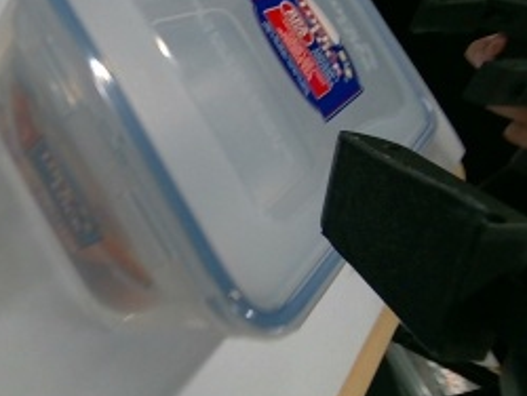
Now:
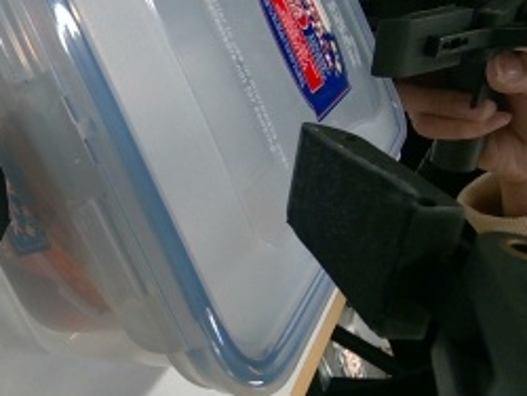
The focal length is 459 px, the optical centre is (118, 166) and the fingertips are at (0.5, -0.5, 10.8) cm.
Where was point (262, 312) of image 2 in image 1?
[272, 274]
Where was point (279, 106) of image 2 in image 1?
[282, 112]
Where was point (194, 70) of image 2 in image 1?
[204, 92]
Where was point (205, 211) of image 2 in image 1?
[216, 197]
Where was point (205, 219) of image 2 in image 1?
[216, 203]
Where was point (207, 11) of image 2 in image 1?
[211, 44]
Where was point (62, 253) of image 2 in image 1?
[112, 241]
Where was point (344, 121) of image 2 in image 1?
[356, 120]
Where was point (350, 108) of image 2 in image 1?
[364, 108]
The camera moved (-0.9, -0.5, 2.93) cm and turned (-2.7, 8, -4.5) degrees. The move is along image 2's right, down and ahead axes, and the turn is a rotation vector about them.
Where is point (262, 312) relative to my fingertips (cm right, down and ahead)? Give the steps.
Same point in image 1: (272, 274)
Lens distortion: small
Without the rotation = (272, 274) rotated by (2.7, -8, 4.5) degrees = (195, 257)
Disparity in x = 195 - 262 = -67 px
Pixels from centre = 195 - 118 = 77 px
Depth = (focal length · move right - pixels from centre · move ahead) / disparity = (459 · (-0.9) - 77 · 2.93) / (-67) = (-413.1 - 225.61) / (-67) = -638.71 / (-67) = 9.5 cm
Right of the camera = (x - centre x) · depth / focal length = (262 - 118) · 9.5 / 459 = 3.0 cm
Down from the camera = (y - centre y) · depth / focal length = (312 - 166) · 9.5 / 459 = 3.0 cm
From the fingertips = (right, down, depth) - fingertips = (3.0, 3.0, 9.5) - (0.5, -0.5, 10.8) = (2.5, 3.5, -1.3) cm
If I closed now, would that point be between the fingertips? no
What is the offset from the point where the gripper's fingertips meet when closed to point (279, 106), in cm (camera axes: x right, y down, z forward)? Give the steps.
Same point in image 1: (282, 112)
Lens distortion: small
Without the rotation = (282, 112) rotated by (2.7, -8, 4.5) degrees = (218, 103)
Disparity in x = 218 - 279 = -61 px
Pixels from centre = 218 - 118 = 100 px
Depth = (focal length · move right - pixels from centre · move ahead) / disparity = (459 · (-0.9) - 100 · 2.93) / (-61) = (-413.1 - 293) / (-61) = -706.1 / (-61) = 11.6 cm
Right of the camera = (x - centre x) · depth / focal length = (279 - 118) · 11.6 / 459 = 4.1 cm
Down from the camera = (y - centre y) · depth / focal length = (106 - 166) · 11.6 / 459 = -1.5 cm
From the fingertips = (right, down, depth) - fingertips = (4.1, -1.5, 11.6) - (0.5, -0.5, 10.8) = (3.6, -1.0, 0.8) cm
If I closed now, would that point be between the fingertips? maybe
